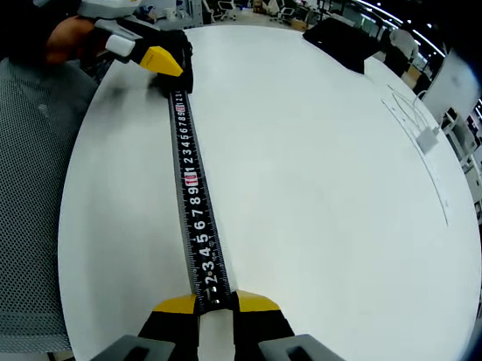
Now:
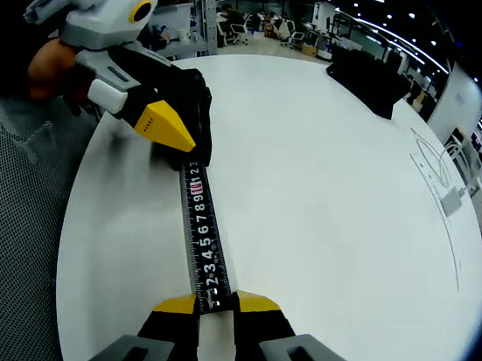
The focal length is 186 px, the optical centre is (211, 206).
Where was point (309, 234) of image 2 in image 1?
[275, 133]
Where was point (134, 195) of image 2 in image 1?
[134, 119]
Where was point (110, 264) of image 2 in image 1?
[113, 165]
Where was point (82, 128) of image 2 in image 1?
[85, 90]
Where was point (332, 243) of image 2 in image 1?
[297, 141]
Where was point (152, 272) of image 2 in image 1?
[148, 162]
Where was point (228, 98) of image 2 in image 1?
[211, 55]
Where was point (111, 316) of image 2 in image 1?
[109, 205]
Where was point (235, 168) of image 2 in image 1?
[214, 95]
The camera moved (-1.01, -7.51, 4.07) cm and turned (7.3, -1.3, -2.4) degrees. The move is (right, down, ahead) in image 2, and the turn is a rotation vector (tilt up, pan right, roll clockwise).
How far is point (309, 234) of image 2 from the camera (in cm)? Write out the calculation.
Same point in image 1: (275, 133)
Lens distortion: too large to triangulate
Depth by eye ~ 14.2 cm
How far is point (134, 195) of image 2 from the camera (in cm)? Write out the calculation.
Same point in image 1: (134, 119)
Lens distortion: too large to triangulate
Depth by eye ~ 17.1 cm
